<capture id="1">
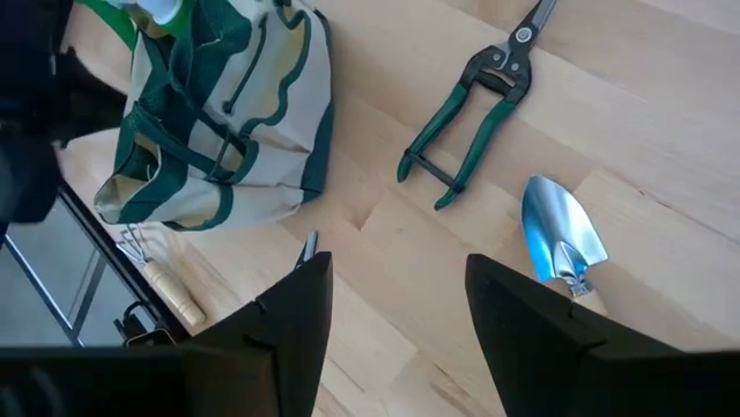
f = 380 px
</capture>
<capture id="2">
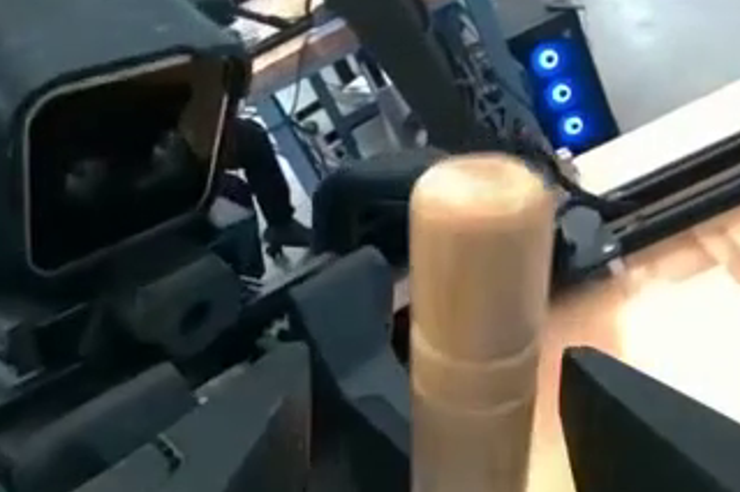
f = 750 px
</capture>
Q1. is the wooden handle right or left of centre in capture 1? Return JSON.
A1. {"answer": "left"}

